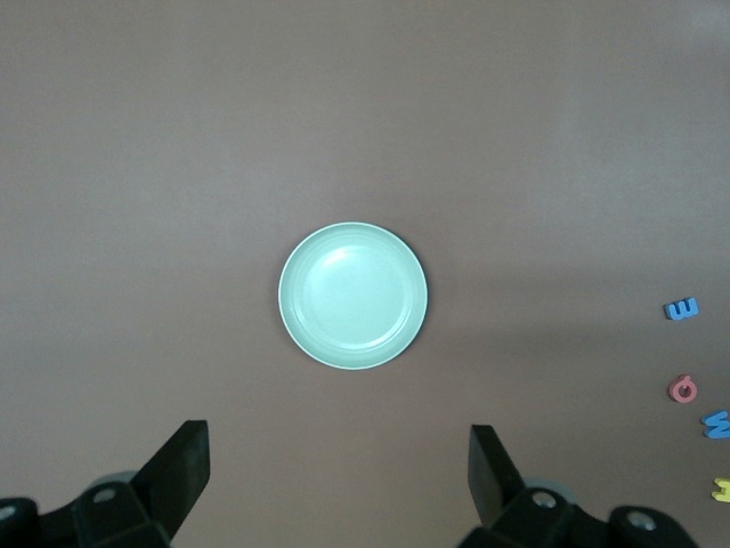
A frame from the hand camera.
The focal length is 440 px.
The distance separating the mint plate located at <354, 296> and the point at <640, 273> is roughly 39.7 centimetres.
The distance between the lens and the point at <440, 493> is 64.5 centimetres.
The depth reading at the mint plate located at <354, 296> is 61.5 centimetres.
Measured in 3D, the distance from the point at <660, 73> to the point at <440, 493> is 65.4 centimetres.
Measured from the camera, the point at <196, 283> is 62.6 centimetres away.
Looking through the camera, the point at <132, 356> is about 63.9 centimetres away.
